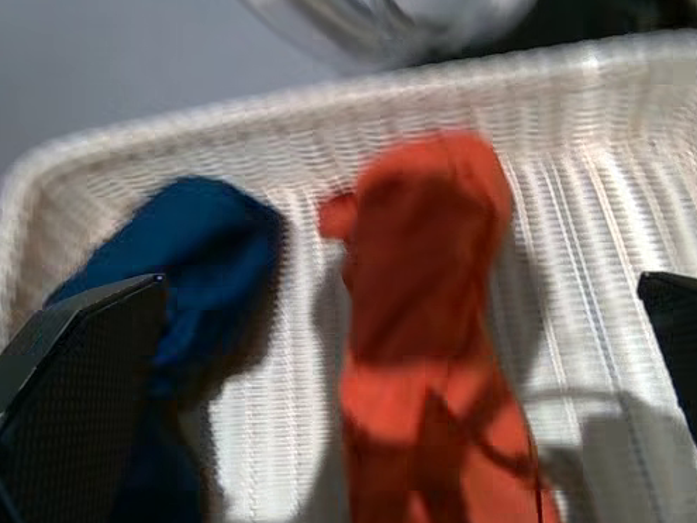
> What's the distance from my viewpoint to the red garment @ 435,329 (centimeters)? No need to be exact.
Approx. 28 cm
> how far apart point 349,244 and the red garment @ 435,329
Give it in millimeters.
Approx. 74 mm
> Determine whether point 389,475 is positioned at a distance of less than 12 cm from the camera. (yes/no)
No
